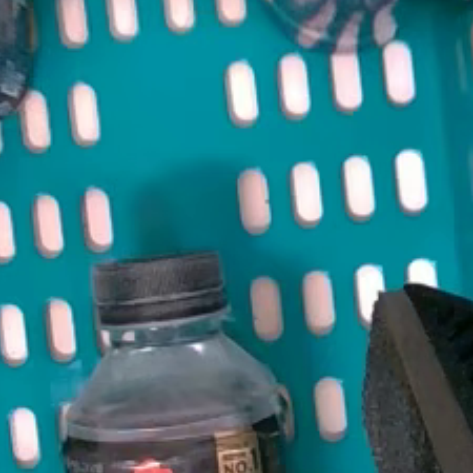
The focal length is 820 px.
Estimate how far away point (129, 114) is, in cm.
28.8
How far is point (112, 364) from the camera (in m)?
0.239
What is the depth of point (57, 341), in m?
0.293
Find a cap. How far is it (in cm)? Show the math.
Location: (181, 286)
Edge pixels: (95, 297), (223, 281)
Size in pixels = √((223 − 95)² + (297 − 281)²) = 129 px
True size ≈ 3.8 cm
Depth = focal length × true size ÷ size in pixels = 820 × 3.8 ÷ 129 = 24.2 cm
